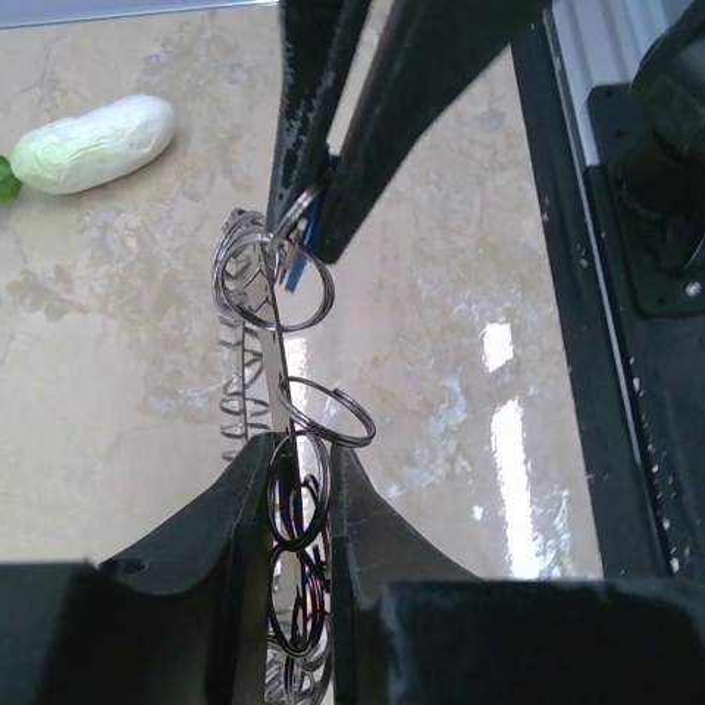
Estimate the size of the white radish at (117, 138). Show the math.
True span ≈ 12.8 cm
Edges: (14, 175), (174, 119)
Apparent span = √((174 − 14)² + (175 − 119)²) = 170 px
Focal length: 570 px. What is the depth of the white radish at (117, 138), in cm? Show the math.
Distance from the camera = focal length × true span ÷ apparent span = 570 × 12.8 ÷ 170 = 42.9 cm
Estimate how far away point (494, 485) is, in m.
0.367
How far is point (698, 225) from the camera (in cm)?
39.8
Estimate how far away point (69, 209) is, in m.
0.464
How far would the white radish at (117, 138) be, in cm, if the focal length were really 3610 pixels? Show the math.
Distance from the camera = focal length × true span ÷ apparent span = 3610 × 12.8 ÷ 170 = 271.8 cm
